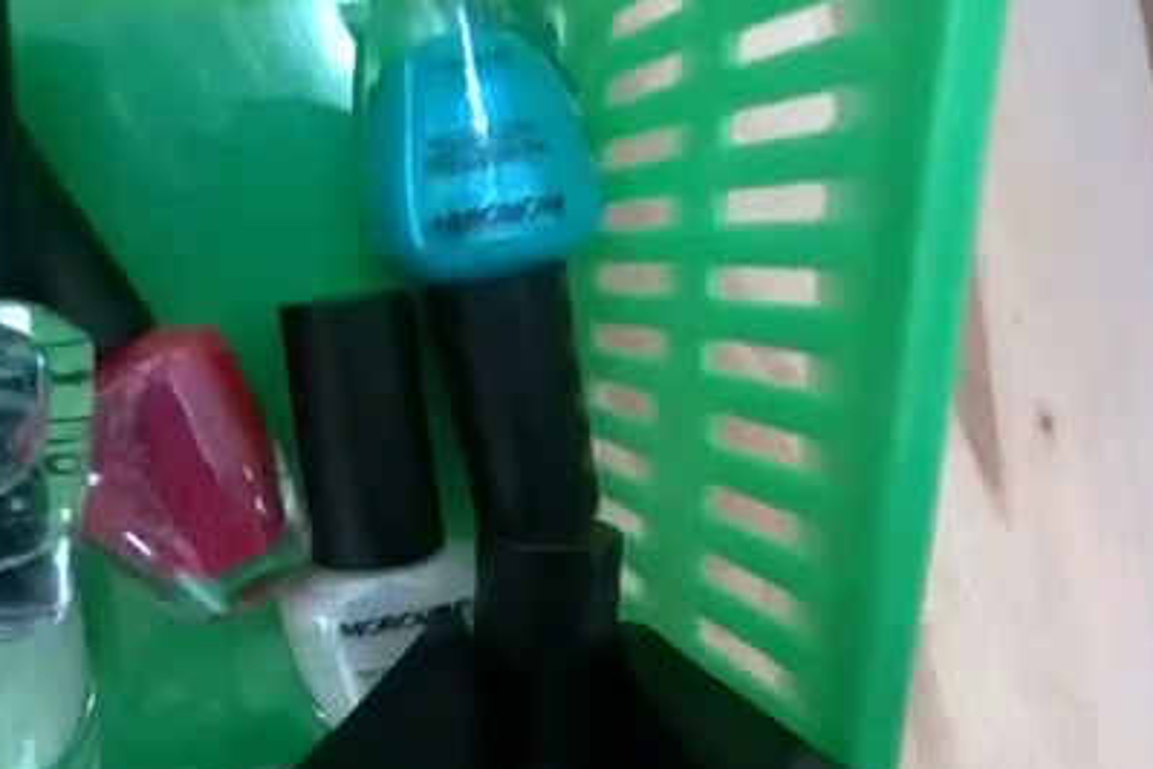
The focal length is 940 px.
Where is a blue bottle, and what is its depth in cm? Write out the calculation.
Pixel: (481, 154)
Edge pixels: (369, 134), (576, 119)
Apparent span = sqrt((576 - 369)^2 + (134 - 119)^2) = 208 px
Real span: about 2.2 cm
Depth = focal length * real span / apparent span = 940 * 2.2 / 208 = 9.9 cm
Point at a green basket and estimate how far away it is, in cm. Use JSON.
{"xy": [781, 91], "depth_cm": 8.0}
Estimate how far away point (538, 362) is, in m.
0.099
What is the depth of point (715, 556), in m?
0.096
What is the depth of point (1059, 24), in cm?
12.1
